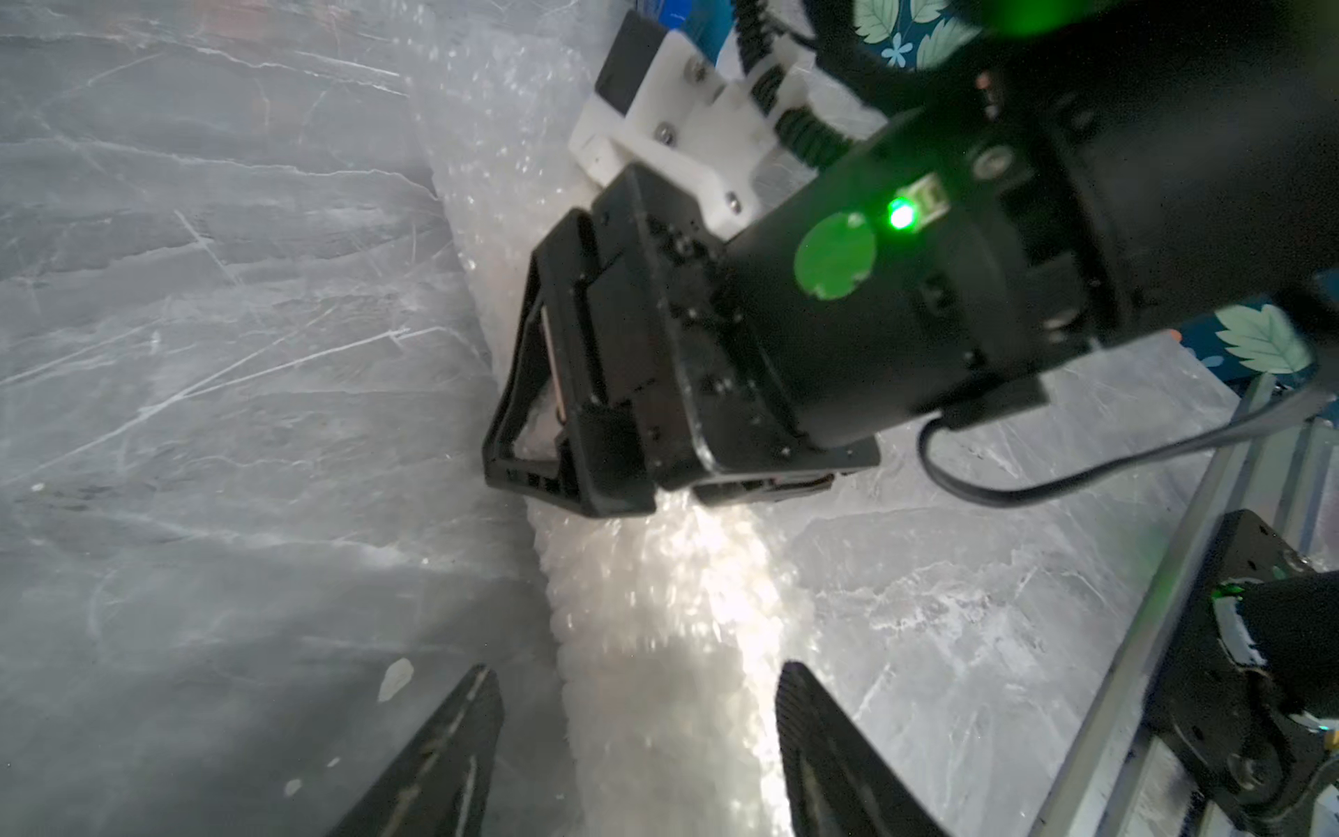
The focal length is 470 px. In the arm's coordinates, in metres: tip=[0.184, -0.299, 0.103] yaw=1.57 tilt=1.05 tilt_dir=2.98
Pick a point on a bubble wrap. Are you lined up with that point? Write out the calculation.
Bubble wrap: pixel (652, 593)
Where the gripper would land if lowered straight down: (584, 705)
Offset right in the picture ~ 0.007 m
Offset up in the picture ~ 0.022 m
Picture right, in the arm's axes = (cos(yaw), sin(yaw)) = (cos(1.57), sin(1.57)) = (0.001, 1.000)
Picture up, in the arm's axes = (-sin(yaw), cos(yaw)) = (-1.000, 0.001)
Move = offset right * picture right + offset up * picture up = 0.007 * (0.001, 1.000) + 0.022 * (-1.000, 0.001) = (-0.022, 0.007) m
New position = tip + move = (0.184, -0.299) + (-0.022, 0.007) = (0.162, -0.292) m
Length of the move = sqrt((-0.022)**2 + 0.007**2) = 0.023 m
Lined up (within 0.02 m)? 0.023 >= 0.02, so no
